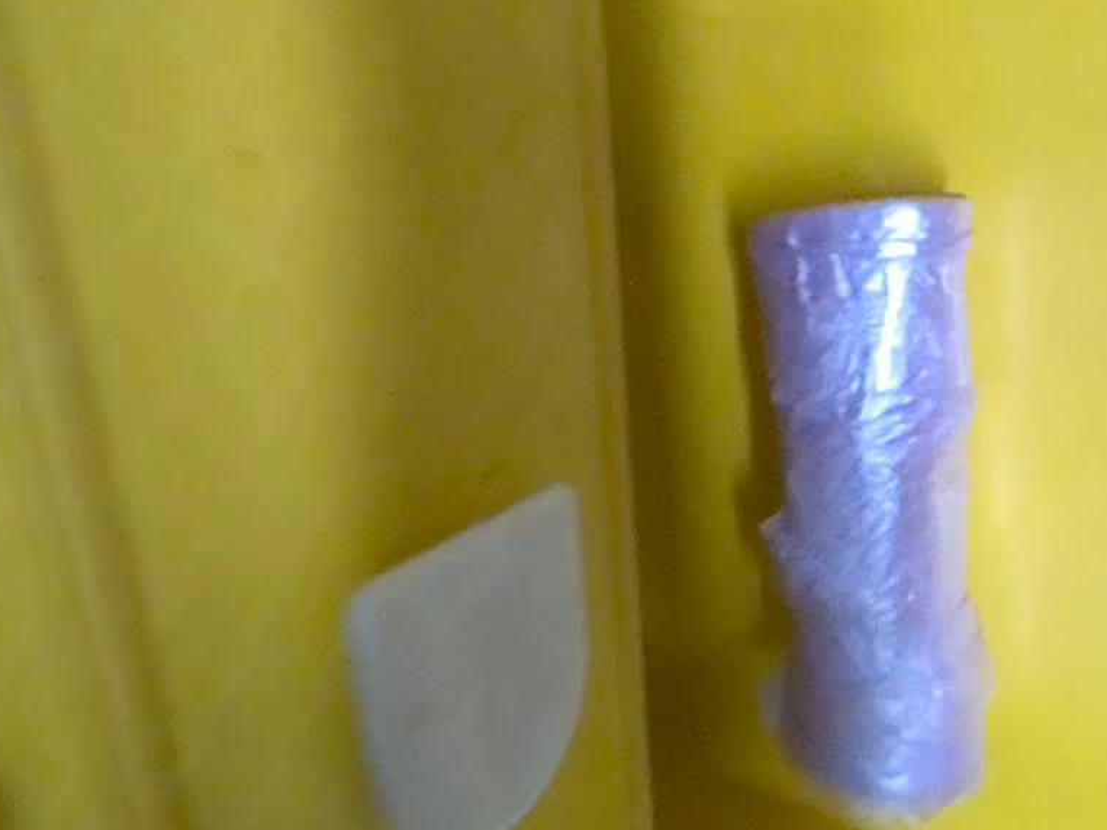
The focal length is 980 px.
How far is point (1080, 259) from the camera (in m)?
0.164
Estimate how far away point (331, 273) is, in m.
0.102
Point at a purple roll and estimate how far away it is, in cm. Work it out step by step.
Location: (878, 698)
Endpoints: (860, 202), (884, 810)
Apparent size = sqrt((884 - 860)**2 + (810 - 202)**2) = 608 px
Physical size ~ 9.8 cm
Depth = focal length * physical size / apparent size = 980 * 9.8 / 608 = 15.8 cm
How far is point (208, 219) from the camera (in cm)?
9.2
